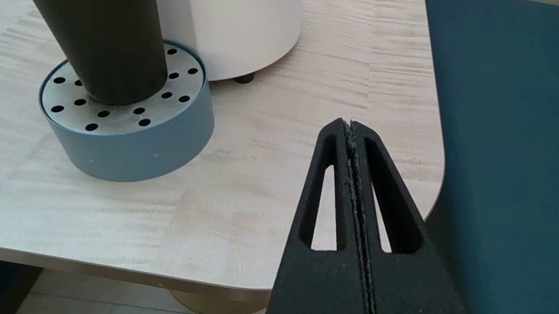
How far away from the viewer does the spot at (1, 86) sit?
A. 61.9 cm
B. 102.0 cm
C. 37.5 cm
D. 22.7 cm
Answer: C
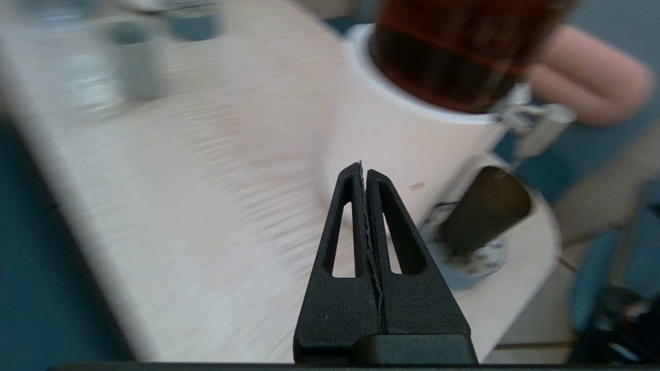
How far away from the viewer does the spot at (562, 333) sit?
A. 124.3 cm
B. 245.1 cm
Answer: A
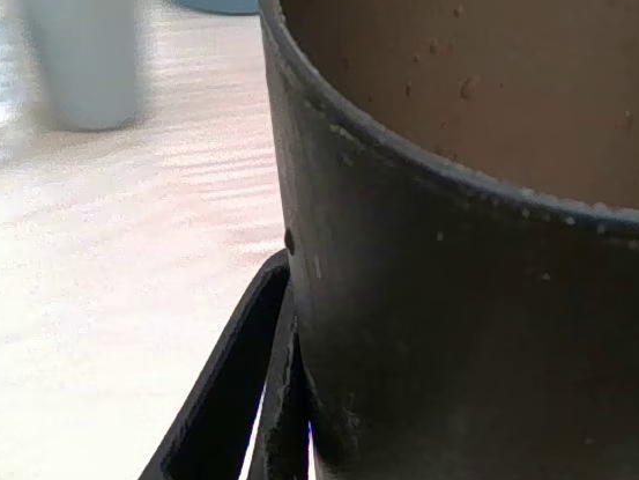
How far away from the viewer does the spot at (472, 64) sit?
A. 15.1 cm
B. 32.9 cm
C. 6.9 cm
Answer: A
